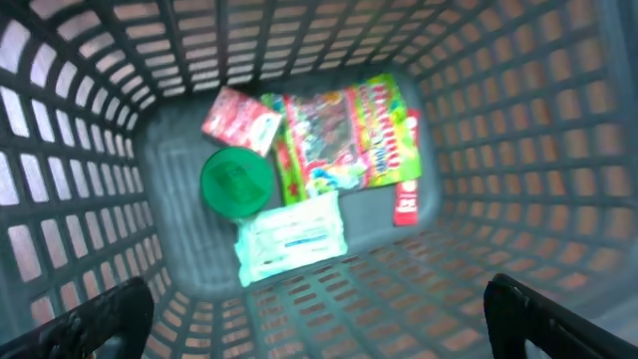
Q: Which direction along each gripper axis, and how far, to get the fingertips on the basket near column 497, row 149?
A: 7.7 inches to the right, 2.1 inches down, 10.3 inches forward.
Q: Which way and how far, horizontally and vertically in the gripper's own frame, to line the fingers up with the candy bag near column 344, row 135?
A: 1.1 inches to the right, 1.9 inches down.
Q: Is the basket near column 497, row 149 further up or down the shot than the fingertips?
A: Up.
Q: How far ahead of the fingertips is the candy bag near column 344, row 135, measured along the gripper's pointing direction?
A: Roughly 11.8 inches.
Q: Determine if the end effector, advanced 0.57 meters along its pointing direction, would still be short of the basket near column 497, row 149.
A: No.
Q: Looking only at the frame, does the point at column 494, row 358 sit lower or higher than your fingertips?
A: Lower.
